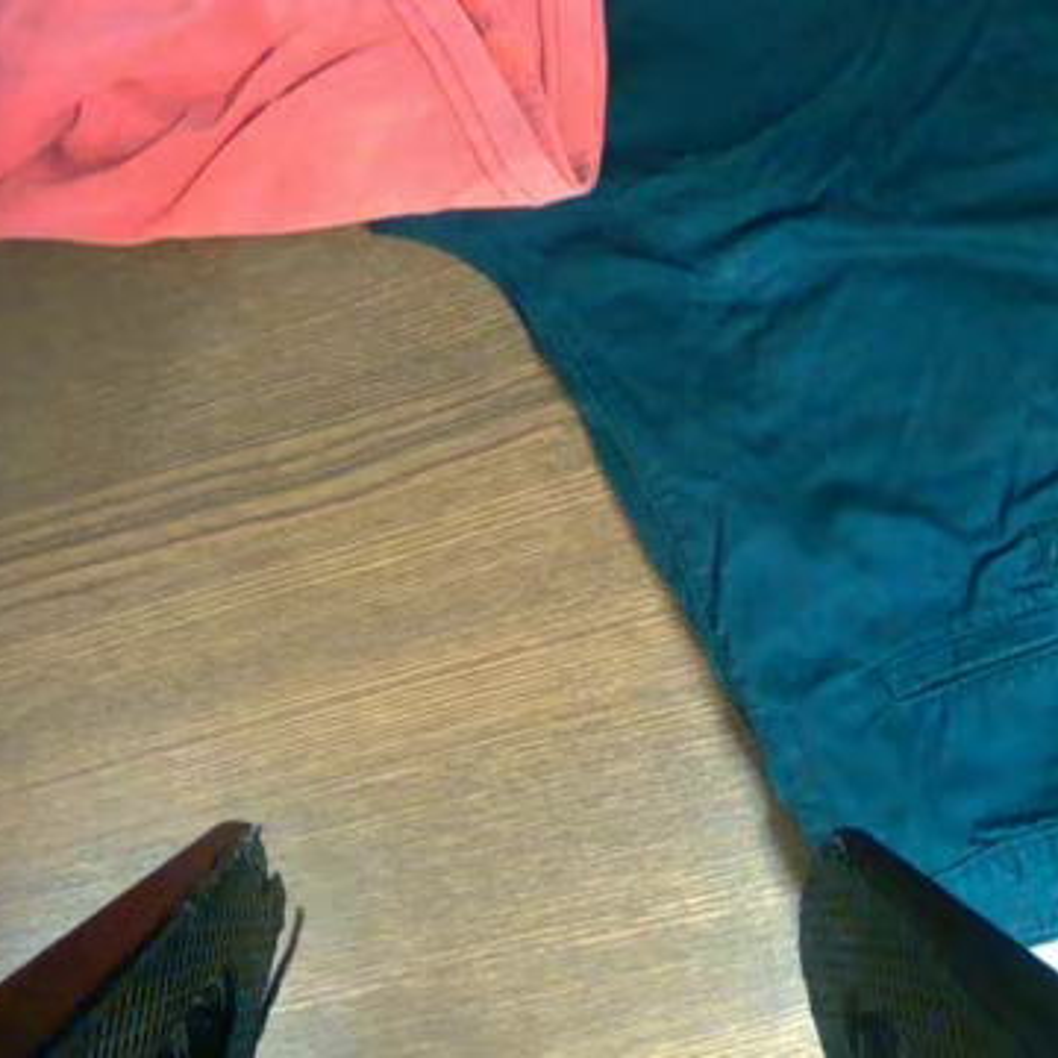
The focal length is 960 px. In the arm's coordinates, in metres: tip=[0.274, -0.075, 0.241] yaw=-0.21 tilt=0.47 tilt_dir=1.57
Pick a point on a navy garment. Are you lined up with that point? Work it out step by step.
Navy garment: pixel (977, 307)
Going straight down, the gripper lands at: (612, 646)
Offset right in the picture: about 0.121 m
Offset up in the picture: about 0.116 m
Picture right, in the arm's axes = (cos(yaw), sin(yaw)) = (cos(-0.21), sin(-0.21)) = (0.978, -0.208)
Picture up, in the arm's axes = (-sin(yaw), cos(yaw)) = (0.208, 0.978)
Move = offset right * picture right + offset up * picture up = 0.121 * (0.978, -0.208) + 0.116 * (0.208, 0.978) = (0.142, 0.088) m
Target = tip + move = (0.274, -0.075) + (0.142, 0.088) = (0.416, 0.013) m
Distance to move = sqrt(0.142^2 + 0.088^2) = 0.167 m
Lined up (within 0.02 m)? 0.167 >= 0.02, so no
